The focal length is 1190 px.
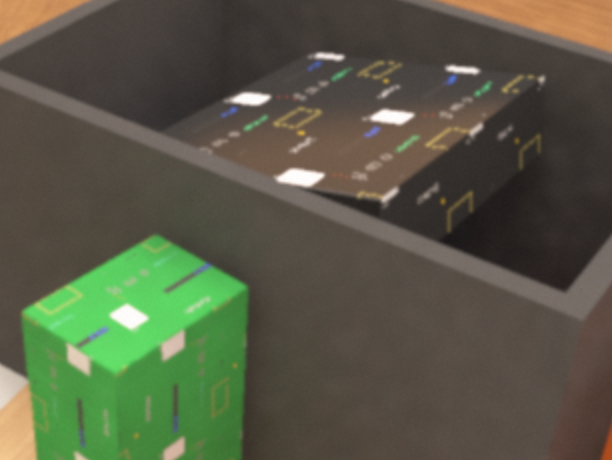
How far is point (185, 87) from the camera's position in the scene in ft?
2.837

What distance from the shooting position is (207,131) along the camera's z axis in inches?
27.60

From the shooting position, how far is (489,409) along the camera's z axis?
1.874ft

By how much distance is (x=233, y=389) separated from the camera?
640mm

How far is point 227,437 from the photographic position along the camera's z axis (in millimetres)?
656

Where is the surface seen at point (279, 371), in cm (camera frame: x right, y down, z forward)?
(-1.5, 7.6, 64.1)

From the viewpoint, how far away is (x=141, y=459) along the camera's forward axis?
0.595 m

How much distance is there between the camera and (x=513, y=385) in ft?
1.825

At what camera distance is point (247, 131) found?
2.283ft

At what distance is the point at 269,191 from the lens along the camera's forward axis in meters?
0.587

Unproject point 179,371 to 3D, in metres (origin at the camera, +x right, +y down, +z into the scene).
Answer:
(-0.063, 0.070, 0.590)

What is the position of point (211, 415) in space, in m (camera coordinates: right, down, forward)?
(-0.051, 0.099, 0.633)
